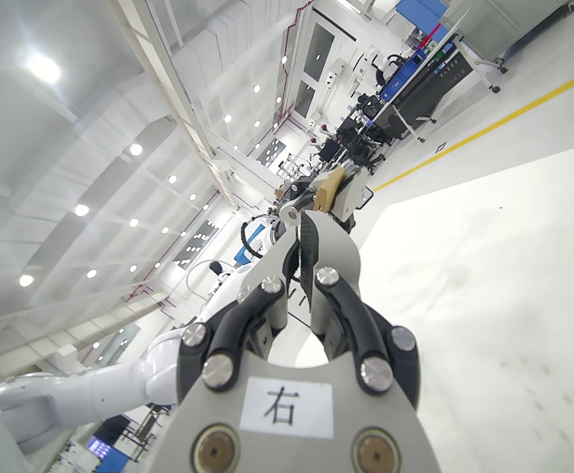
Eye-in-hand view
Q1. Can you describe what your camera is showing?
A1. My closed gripper is in the foreground beside a white tabletop, in a tilted view of a large, bright white workspace with robot arms, desks and chairs.

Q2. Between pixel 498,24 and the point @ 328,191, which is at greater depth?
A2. Pixel 498,24.

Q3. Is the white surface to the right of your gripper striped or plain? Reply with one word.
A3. Plain

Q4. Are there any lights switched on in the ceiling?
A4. Yes, several are on.

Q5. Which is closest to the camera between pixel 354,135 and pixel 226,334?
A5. Pixel 226,334.

